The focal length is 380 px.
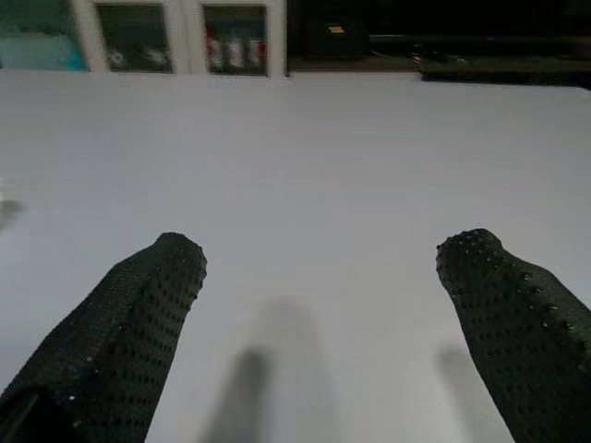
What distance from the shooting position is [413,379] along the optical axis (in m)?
0.136

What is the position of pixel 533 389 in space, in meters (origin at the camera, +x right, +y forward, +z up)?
(0.044, 0.068, -0.032)

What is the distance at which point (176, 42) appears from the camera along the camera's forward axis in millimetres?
1132

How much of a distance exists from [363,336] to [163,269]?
99 millimetres

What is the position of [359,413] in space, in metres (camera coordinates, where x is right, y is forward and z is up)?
(0.022, 0.126, -0.067)

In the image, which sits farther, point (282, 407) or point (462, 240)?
point (282, 407)

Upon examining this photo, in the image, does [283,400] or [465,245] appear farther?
[283,400]

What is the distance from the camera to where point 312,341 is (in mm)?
151

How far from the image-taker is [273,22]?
3.666ft

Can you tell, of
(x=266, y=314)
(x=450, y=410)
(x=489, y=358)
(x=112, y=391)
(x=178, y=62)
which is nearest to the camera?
(x=112, y=391)

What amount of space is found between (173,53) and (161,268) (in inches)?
48.48

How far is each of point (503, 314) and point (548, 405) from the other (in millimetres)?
18

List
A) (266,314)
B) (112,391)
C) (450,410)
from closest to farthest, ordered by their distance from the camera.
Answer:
(112,391) < (450,410) < (266,314)

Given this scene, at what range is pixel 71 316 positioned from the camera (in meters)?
0.065

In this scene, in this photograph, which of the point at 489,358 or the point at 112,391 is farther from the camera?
the point at 489,358

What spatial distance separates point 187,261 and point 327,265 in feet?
0.347

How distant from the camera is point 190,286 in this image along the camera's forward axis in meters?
0.097

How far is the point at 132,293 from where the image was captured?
0.228 ft

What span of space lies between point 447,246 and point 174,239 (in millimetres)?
72

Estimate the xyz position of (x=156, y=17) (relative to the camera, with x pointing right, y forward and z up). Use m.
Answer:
(-0.408, 1.101, 0.588)

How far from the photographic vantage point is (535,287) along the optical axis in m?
0.071

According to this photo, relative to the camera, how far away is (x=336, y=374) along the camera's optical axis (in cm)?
13.9
